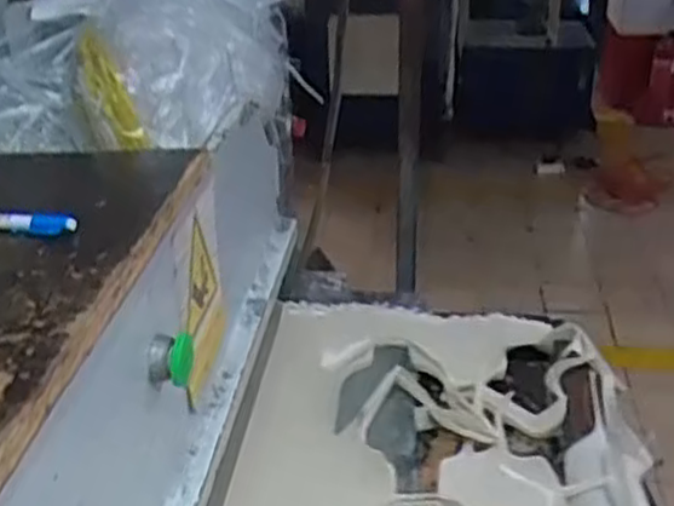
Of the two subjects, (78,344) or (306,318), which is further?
(306,318)

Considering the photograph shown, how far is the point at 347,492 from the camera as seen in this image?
2.573ft

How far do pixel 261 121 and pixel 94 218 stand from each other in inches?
16.45

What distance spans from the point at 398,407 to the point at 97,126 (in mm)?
416

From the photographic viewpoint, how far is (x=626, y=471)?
0.86 m

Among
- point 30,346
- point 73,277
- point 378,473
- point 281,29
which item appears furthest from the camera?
point 281,29

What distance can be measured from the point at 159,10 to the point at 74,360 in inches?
19.43

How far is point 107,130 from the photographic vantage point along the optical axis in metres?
0.84

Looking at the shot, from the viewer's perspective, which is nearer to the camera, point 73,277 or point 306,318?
point 73,277

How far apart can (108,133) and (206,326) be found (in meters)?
0.21

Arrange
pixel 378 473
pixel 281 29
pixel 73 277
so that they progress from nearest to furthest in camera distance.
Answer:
pixel 73 277 → pixel 378 473 → pixel 281 29

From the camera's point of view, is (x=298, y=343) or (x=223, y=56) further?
(x=298, y=343)

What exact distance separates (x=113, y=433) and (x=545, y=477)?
0.39 meters

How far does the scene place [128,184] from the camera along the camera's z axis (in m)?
0.71

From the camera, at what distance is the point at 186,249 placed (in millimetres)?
716

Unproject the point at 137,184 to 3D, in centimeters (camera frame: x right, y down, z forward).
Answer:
(-16.0, -5.5, 70.8)

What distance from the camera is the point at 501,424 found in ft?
2.97

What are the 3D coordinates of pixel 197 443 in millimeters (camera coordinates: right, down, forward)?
(-115, 158, 732)

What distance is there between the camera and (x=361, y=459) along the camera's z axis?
0.82 meters

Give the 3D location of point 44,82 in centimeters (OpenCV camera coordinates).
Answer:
(-32.9, -19.1, 98.7)

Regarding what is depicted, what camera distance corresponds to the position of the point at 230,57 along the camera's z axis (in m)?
0.95

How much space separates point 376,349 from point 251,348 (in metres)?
0.18

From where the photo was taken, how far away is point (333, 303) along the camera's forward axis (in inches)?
44.02
